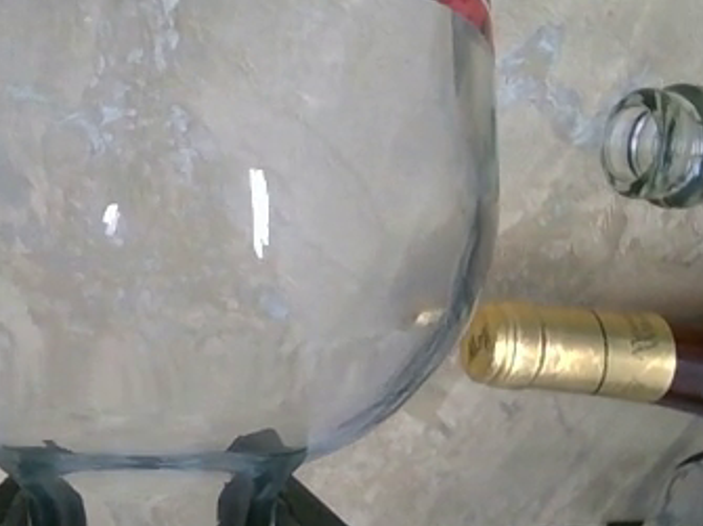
The range from the camera to the spot at (313,516) is 0.109 m.
The spot at (91,145) is at a depth of 0.084 m.
The spot at (221,183) lies at a distance from the spot at (91,145) of about 0.013 m.
Seen from the camera, the spot at (594,147) lies at a depth of 0.321 m.
The distance between the lens and the spot at (64,156) is 0.084 m.
The range from the camera to the spot at (55,11) is 0.081 m.
Measured from the camera, the spot at (221,183) is 0.088 m away.
